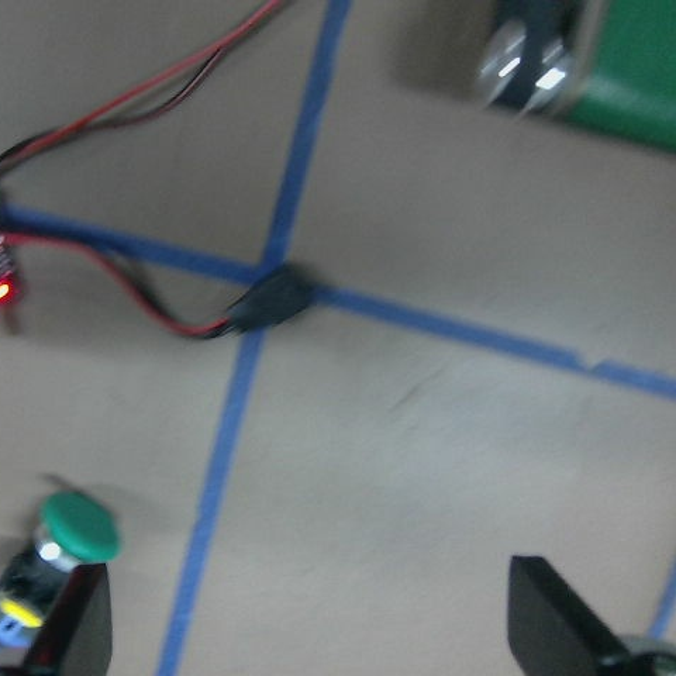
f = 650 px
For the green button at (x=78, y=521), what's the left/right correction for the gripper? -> Left: 8.8cm
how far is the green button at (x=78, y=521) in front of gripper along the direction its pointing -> 11.5cm
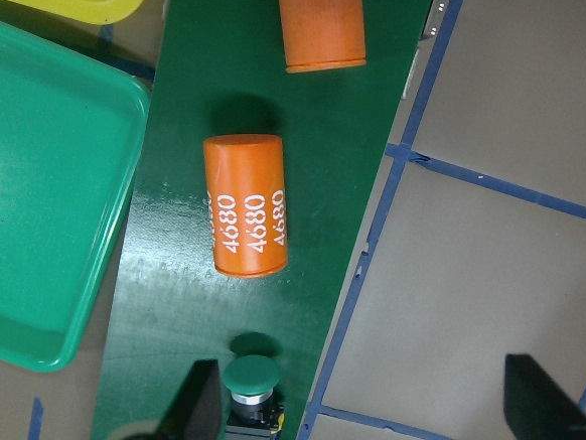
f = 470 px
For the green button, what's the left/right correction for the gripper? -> Left: 6.1cm
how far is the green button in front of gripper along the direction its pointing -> 14.9cm
